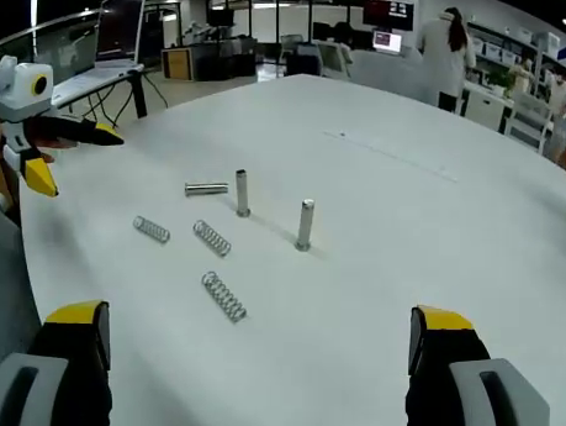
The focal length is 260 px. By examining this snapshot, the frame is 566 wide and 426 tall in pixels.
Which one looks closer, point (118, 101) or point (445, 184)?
point (445, 184)

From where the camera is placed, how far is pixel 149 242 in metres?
0.268

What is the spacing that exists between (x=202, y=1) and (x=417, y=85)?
6408mm

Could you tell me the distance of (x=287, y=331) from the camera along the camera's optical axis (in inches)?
7.94

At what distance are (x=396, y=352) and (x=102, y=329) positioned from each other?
8.24 inches

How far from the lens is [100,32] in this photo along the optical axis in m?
0.527

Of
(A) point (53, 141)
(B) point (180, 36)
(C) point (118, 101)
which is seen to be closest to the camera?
(A) point (53, 141)

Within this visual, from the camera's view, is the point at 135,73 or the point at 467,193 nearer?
the point at 467,193

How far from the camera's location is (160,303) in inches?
8.27

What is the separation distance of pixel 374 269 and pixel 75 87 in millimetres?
705

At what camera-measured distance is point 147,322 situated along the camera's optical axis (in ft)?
0.632

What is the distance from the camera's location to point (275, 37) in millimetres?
5024

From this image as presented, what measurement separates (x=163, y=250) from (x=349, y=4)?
6164 mm

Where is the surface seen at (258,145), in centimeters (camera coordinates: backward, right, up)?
(-47.0, -4.4, 12.5)

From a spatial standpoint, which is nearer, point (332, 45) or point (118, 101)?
point (332, 45)

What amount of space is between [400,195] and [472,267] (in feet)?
0.504

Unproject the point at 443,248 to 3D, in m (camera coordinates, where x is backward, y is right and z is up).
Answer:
(-0.277, 0.198, -0.046)

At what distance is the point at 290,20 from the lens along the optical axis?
4.778 meters

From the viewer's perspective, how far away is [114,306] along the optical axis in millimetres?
198

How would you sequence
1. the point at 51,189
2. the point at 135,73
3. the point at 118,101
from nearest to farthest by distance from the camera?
the point at 51,189
the point at 135,73
the point at 118,101

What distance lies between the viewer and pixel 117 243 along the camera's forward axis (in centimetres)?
26.0

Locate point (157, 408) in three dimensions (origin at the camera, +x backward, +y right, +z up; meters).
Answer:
(-0.136, -0.086, -0.147)

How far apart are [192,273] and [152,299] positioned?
49 mm
